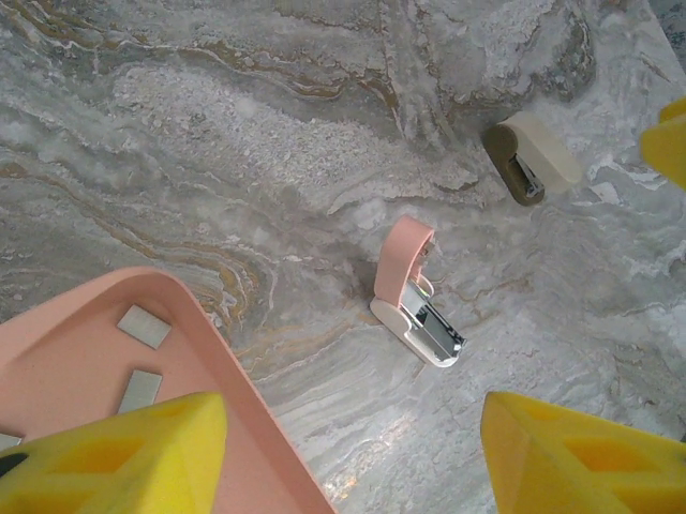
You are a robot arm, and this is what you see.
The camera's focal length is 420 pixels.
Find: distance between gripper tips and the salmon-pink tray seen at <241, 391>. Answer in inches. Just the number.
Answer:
3.8
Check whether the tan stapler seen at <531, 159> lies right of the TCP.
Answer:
Yes
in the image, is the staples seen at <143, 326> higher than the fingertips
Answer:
Yes
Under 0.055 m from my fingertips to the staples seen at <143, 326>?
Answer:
No
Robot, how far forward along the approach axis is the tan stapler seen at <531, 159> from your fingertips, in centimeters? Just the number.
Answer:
21.7
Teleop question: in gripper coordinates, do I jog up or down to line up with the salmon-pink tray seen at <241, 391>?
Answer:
down
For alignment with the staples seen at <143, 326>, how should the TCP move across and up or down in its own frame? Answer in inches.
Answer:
left: 3.7, down: 1.4
